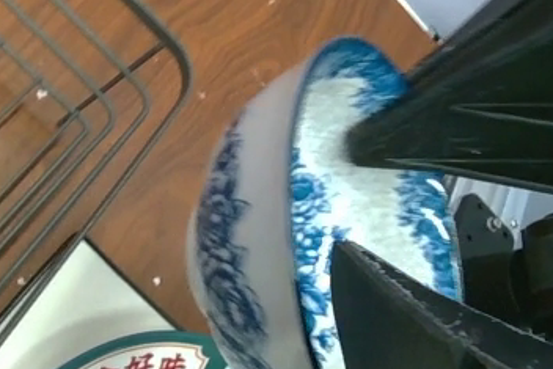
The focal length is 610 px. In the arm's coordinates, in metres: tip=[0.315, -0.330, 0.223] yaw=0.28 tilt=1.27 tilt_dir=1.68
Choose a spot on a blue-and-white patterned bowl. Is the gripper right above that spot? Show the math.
Blue-and-white patterned bowl: pixel (283, 195)
Where the gripper would land: (6, 314)
Gap right in the picture ≈ 0.022 m
Gap up in the picture ≈ 0.010 m
Picture right, in the arm's axes = (cos(yaw), sin(yaw)) = (cos(0.28), sin(0.28)) = (0.961, 0.276)
Picture up, in the arm's axes = (-sin(yaw), cos(yaw)) = (-0.276, 0.961)
Move = gap right × picture right + gap up × picture up = 0.022 × (0.961, 0.276) + 0.010 × (-0.276, 0.961) = (0.018, 0.016) m
Target = tip + move = (0.315, -0.330) + (0.018, 0.016) = (0.333, -0.314) m
Length of the move = √(0.018² + 0.016²) = 0.024 m
Lined up (within 0.02 m)? 0.024 ≥ 0.02, so no
